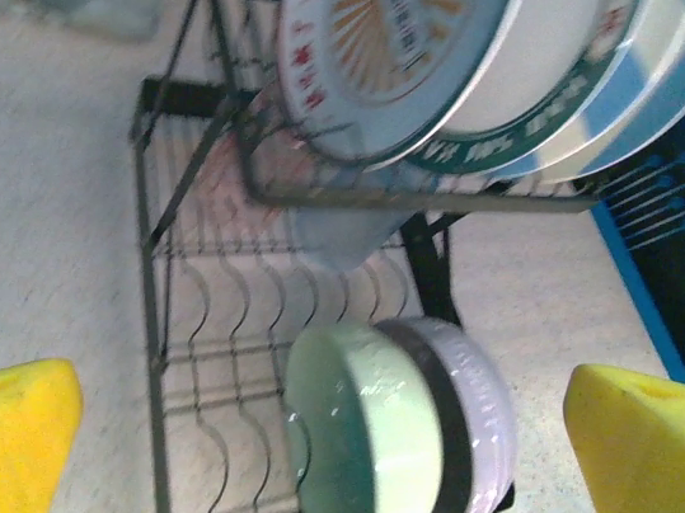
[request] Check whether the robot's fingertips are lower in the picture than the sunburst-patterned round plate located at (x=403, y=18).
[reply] Yes.
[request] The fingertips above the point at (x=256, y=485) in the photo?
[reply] Yes.
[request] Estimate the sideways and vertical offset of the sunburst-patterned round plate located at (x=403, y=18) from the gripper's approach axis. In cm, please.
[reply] Move 4.1 centimetres right and 4.4 centimetres up.
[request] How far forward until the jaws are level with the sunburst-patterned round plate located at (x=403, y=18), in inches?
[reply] The sunburst-patterned round plate located at (x=403, y=18): 8.1 inches.
